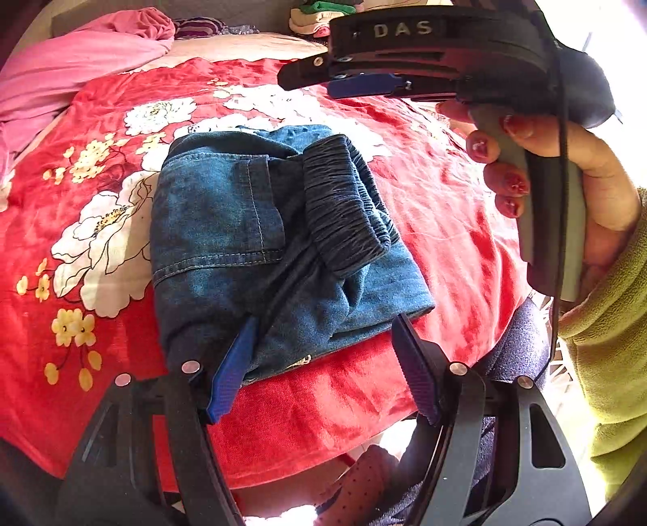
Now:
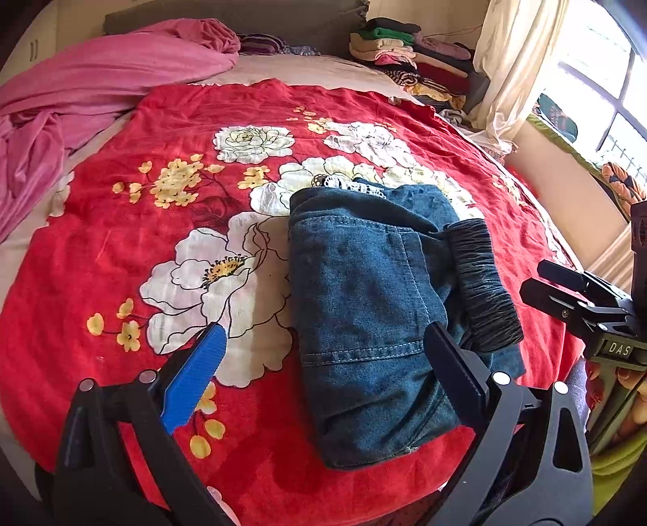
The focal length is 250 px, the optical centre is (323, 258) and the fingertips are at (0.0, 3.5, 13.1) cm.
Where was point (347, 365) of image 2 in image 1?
[176, 277]
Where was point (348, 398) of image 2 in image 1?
[178, 311]
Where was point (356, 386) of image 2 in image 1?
[183, 297]
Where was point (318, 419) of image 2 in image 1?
[162, 337]
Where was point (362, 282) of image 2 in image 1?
[197, 200]
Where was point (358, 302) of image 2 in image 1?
[190, 218]
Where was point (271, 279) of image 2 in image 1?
[143, 221]
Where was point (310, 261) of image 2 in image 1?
[163, 194]
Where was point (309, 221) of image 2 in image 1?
[171, 163]
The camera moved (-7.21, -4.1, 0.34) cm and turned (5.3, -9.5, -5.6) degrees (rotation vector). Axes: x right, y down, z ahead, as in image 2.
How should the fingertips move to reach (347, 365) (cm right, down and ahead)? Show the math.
In image 1: (176, 277)
Lens distortion: too large to triangulate
Estimated depth ~ 12.2 cm
Right of the camera ~ 1.3 cm
Down from the camera ~ 5.6 cm
Offset = (right, down, depth) - fingertips = (1.3, 5.6, 12.2) - (0.0, 3.5, 13.1) = (1.3, 2.1, -0.9) cm
Between the fingers? no
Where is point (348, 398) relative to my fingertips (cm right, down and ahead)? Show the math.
In image 1: (178, 311)
Lens distortion: too large to triangulate
Estimated depth ~ 11.3 cm
Right of the camera ~ 1.3 cm
Down from the camera ~ 7.2 cm
Offset = (right, down, depth) - fingertips = (1.3, 7.2, 11.3) - (0.0, 3.5, 13.1) = (1.3, 3.7, -1.8) cm
Between the fingers? no
